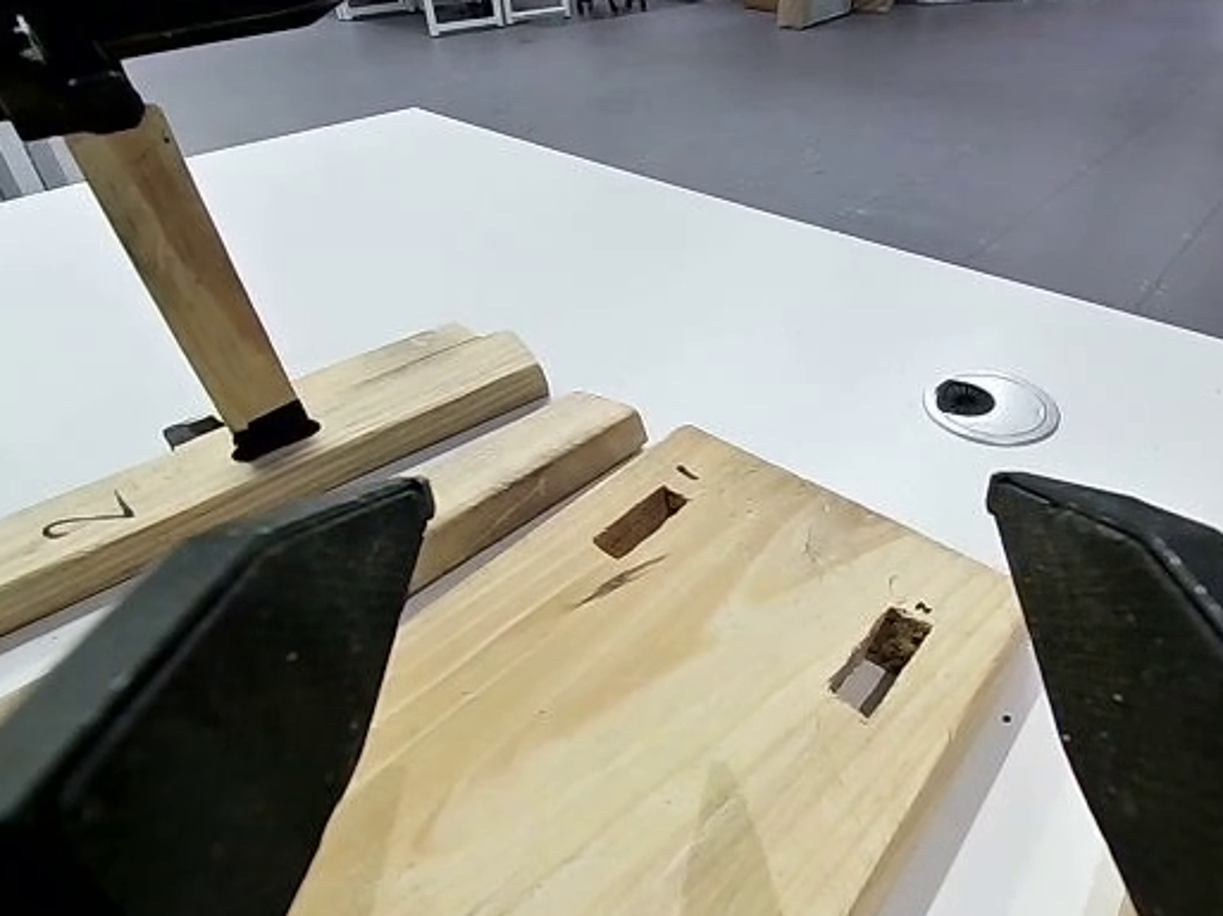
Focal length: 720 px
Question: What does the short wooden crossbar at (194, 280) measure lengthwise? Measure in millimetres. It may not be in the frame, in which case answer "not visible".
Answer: 113 mm

